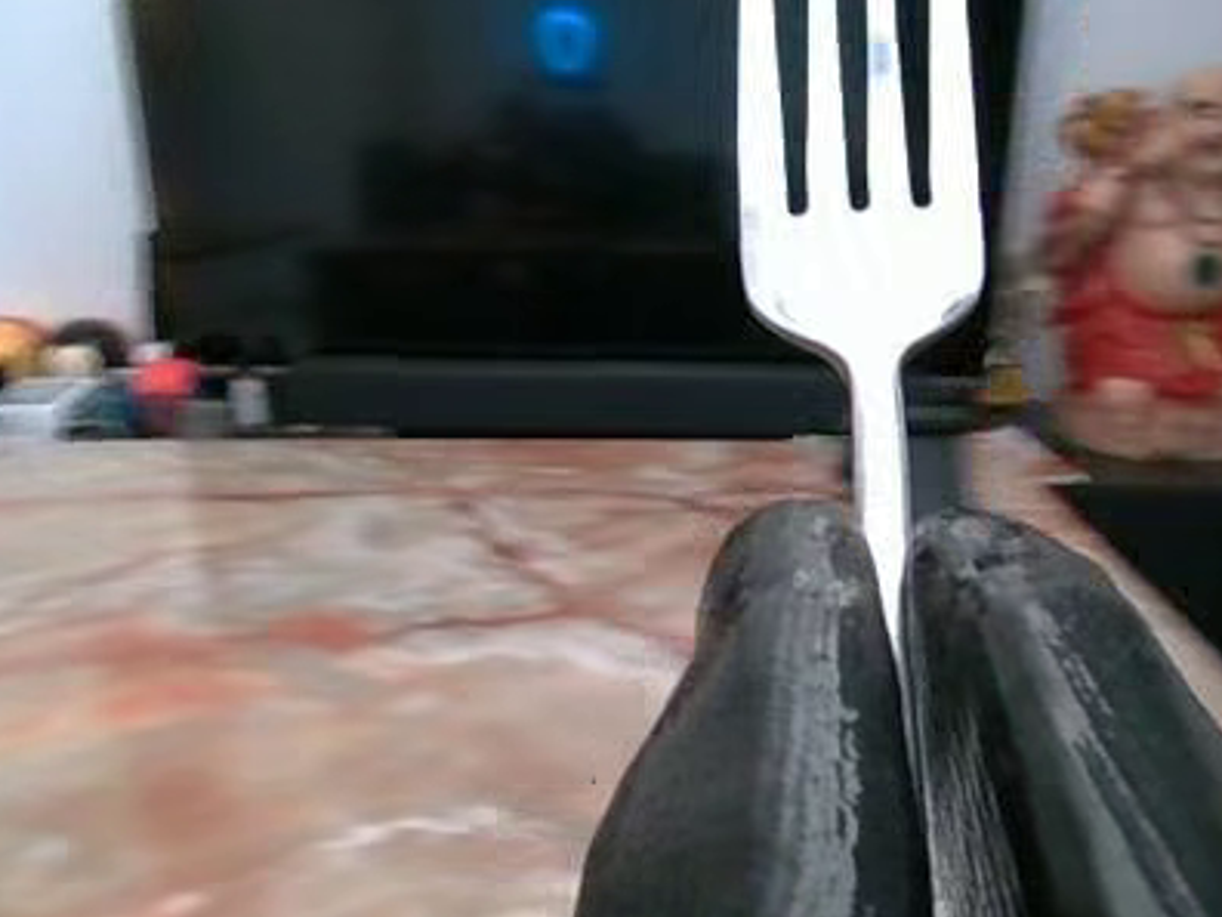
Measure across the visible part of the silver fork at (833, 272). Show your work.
Physical size ≈ 2.2 cm
Edge pixels: (745, 276), (983, 267)
Apparent size = √((983 - 745)² + (276 - 267)²) = 238 px
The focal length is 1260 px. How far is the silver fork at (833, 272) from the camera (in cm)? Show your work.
Distance = focal length × physical size / apparent size = 1260 × 2.2 / 238 = 11.6 cm
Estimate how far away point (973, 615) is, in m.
0.08
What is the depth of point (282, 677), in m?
0.53
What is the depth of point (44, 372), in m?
1.62
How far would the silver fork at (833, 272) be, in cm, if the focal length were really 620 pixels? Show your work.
Distance = focal length × physical size / apparent size = 620 × 2.2 / 238 = 5.7 cm
